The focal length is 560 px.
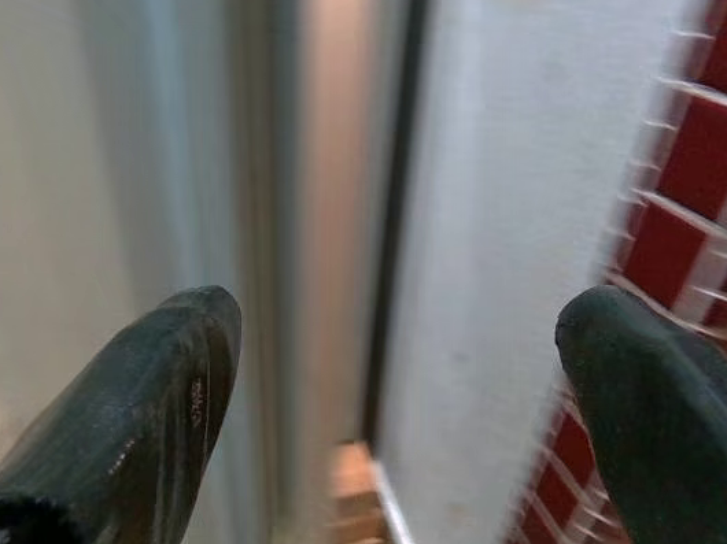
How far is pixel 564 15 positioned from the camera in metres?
0.374

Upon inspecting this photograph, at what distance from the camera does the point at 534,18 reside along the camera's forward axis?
0.407 meters

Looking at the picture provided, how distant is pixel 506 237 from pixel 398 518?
54.7 centimetres

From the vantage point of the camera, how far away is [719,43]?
9.56 inches

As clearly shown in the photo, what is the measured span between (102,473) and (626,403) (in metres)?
0.069

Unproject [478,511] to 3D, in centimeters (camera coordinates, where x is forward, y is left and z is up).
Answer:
(58.8, -12.2, -25.6)

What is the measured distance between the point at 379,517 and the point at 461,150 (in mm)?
606

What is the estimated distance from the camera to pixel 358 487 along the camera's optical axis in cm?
83.0

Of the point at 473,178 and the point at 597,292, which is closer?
the point at 597,292

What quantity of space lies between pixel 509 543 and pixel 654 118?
0.373m

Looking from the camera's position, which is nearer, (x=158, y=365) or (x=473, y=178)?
(x=158, y=365)

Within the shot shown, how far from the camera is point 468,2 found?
0.488m

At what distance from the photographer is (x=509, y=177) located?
46.4 cm

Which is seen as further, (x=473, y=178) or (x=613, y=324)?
(x=473, y=178)

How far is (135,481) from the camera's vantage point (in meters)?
0.060

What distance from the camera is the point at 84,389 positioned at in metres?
0.064

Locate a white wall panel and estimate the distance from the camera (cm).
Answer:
(520, 230), 45.8 cm

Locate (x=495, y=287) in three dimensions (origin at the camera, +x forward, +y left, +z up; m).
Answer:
(0.506, -0.120, -0.014)
